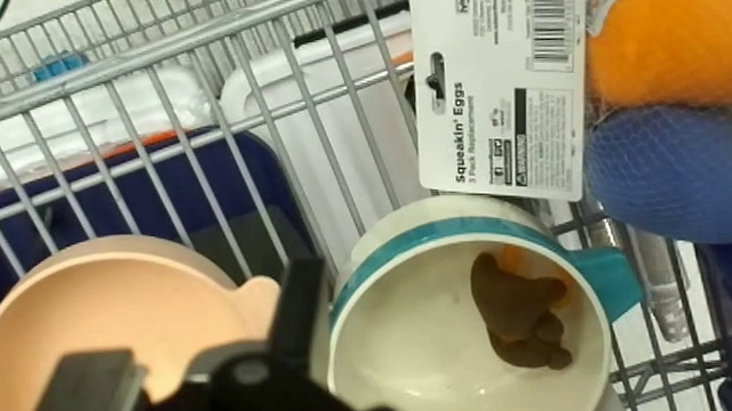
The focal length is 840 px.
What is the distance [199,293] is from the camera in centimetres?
37.3

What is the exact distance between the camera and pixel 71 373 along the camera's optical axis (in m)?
0.117

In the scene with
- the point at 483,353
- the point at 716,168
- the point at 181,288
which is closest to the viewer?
the point at 716,168

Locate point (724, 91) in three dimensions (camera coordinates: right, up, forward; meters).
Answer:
(0.143, 0.045, 0.327)

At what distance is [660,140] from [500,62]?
2.91 inches

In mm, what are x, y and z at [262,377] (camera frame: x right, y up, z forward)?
(-14, -24, 116)

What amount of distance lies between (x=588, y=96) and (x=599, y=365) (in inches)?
4.76

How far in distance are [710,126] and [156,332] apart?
0.260 metres

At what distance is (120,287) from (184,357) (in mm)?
44

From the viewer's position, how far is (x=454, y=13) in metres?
0.354

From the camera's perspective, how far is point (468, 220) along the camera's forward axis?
0.353m

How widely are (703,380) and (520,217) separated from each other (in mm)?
162

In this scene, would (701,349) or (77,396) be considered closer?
(77,396)

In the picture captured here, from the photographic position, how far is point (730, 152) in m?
0.334

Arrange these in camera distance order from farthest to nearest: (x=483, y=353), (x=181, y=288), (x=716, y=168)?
(x=483, y=353) → (x=181, y=288) → (x=716, y=168)

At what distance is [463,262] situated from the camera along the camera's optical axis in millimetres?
403

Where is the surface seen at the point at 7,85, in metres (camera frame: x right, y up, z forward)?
(-0.441, 0.149, 1.058)

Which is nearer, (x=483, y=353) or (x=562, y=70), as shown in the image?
(x=562, y=70)

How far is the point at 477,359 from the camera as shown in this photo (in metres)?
0.425

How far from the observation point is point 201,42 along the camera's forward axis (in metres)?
0.366

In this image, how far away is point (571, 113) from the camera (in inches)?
13.67

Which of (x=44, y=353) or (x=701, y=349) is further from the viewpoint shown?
(x=701, y=349)

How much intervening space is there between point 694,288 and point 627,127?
13.3 centimetres
